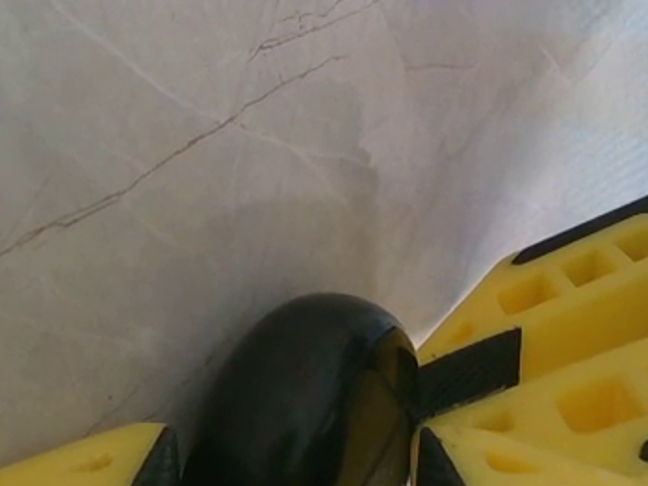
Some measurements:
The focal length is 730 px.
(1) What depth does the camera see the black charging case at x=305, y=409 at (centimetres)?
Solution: 9.2
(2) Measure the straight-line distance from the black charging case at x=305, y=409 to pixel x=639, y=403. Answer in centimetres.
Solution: 4.6
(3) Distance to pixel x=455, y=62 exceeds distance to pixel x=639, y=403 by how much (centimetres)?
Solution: 4.2
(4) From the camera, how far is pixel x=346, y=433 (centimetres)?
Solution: 9.9
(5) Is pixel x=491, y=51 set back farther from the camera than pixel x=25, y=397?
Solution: yes
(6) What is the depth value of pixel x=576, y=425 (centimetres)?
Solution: 10.9
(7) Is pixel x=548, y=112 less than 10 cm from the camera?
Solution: no
